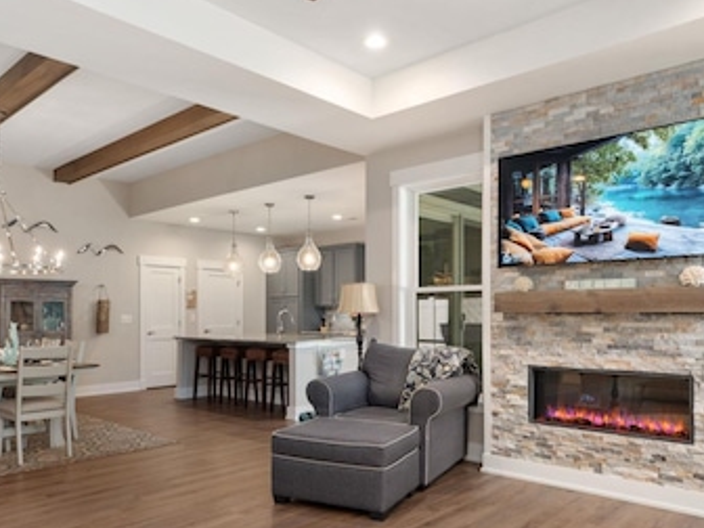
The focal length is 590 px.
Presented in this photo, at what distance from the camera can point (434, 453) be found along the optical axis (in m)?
3.97

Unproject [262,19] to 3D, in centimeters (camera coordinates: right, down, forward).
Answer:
(-55, -153, 391)

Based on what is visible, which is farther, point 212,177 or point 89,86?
point 212,177

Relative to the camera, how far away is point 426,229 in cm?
551

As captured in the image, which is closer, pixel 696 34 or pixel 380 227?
pixel 696 34

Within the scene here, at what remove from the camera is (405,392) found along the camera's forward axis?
14.6 feet

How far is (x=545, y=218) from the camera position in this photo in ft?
13.8

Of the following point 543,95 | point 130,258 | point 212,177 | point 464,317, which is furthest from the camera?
point 130,258

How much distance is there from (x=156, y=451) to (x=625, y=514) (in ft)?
12.7

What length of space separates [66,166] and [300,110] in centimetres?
533

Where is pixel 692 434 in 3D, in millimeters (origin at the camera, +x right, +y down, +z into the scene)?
(2139, 1075, 3510)

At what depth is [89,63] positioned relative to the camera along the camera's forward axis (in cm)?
389

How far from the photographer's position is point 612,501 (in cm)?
366

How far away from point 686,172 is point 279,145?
4642 millimetres

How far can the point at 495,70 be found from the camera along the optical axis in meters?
3.99

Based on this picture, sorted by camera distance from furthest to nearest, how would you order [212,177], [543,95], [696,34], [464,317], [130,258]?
[130,258] → [212,177] → [464,317] → [543,95] → [696,34]

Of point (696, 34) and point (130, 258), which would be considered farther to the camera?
point (130, 258)

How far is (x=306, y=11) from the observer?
3792 millimetres

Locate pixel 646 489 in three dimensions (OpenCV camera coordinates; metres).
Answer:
(1.92, 1.47, 3.63)

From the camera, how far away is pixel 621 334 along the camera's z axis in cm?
387

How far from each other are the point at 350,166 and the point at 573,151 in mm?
2811

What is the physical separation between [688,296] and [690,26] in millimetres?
1517

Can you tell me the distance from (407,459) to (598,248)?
1916mm
